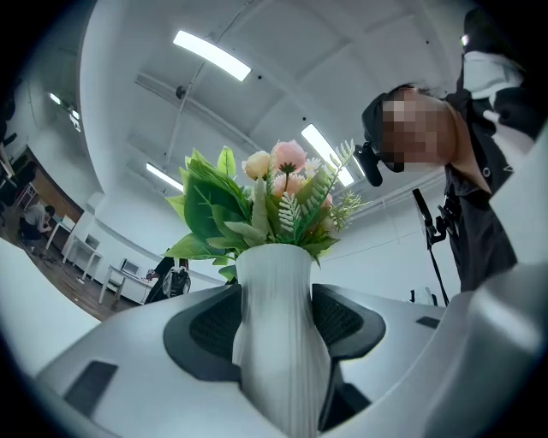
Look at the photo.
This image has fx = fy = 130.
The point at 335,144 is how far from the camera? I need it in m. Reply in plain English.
From the viewpoint of this photo, the point at 335,144 is 2.19 metres away.

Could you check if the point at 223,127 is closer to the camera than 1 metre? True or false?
False.

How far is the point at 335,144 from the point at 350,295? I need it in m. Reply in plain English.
The vector from the point at 335,144 to the point at 350,295 has a length of 2.84 metres.

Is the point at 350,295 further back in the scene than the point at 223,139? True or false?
False.

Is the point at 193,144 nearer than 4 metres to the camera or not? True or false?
True.

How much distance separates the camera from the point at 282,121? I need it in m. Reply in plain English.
The depth of the point at 282,121 is 2.01 metres.

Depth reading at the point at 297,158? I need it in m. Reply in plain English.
The depth of the point at 297,158 is 0.09 metres.

